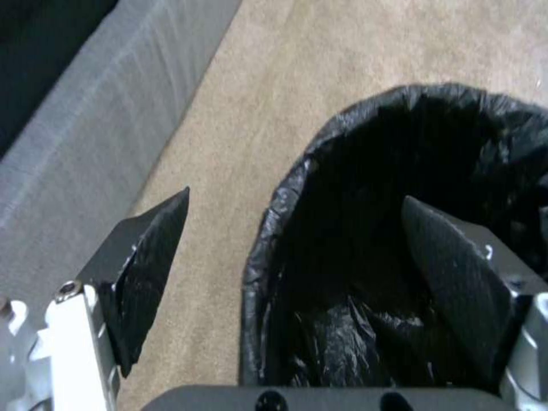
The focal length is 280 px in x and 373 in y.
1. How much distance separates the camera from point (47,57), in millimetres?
About 294 mm.
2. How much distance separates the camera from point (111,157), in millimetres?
About 382 mm.
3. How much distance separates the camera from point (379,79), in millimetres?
About 577 mm.
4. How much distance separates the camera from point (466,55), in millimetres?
About 604 mm.
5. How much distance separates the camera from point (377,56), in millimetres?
About 601 mm.
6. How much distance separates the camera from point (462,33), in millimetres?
About 630 mm.
